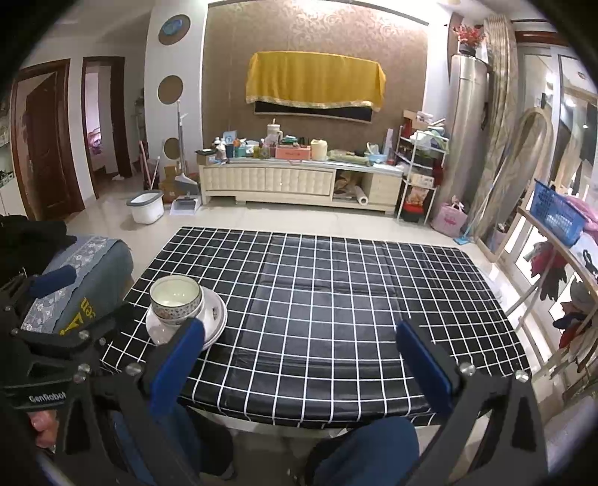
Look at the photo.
Question: Tell me the distance from the camera to pixel [349, 201]. In m, please. Answer in a sentence.
Answer: Pixel [349, 201] sits about 1.91 metres away.

Question: Compute the depth of pixel [330, 275] in camera coordinates. In m, please. Tell me briefly.
Answer: Around 0.63 metres.

Question: Looking at this photo, what's the depth of pixel [341, 160] (m)? Tell me briefly.
Answer: 1.75 metres or so.

Question: What's the distance from my viewpoint to pixel [242, 209] (m)? Tell me briefly.
Answer: Maybe 1.86 metres.

Question: Say the depth of pixel [250, 70]. In m, please. Tell me briefly.
Answer: Close to 1.44 metres.

Question: Pixel [381, 154]: how much farther than pixel [288, 366] (m)? Answer in a sentence.
Answer: It's 1.49 metres deeper.

